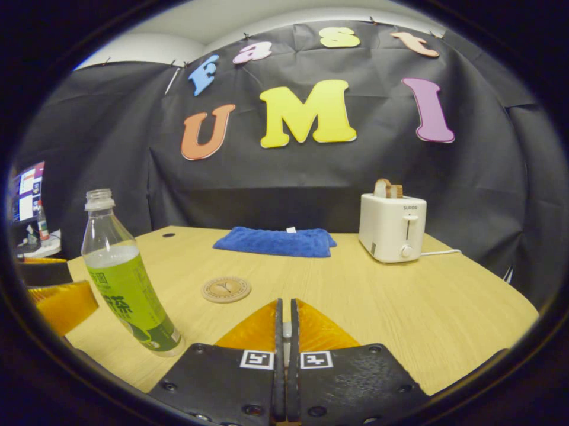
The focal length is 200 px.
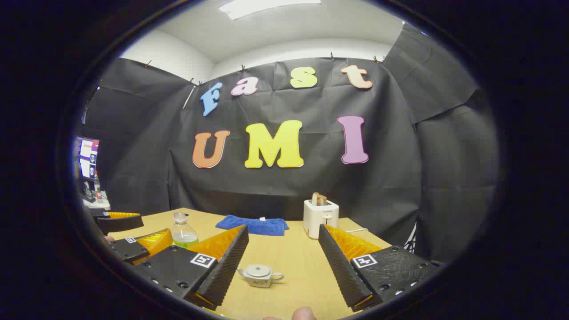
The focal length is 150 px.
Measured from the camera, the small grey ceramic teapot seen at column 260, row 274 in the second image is 24.3cm away.
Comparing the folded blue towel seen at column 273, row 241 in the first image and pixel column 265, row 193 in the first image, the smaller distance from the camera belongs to the folded blue towel seen at column 273, row 241 in the first image.
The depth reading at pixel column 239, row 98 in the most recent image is 98.3cm.
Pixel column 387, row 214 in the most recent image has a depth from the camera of 66.6cm.
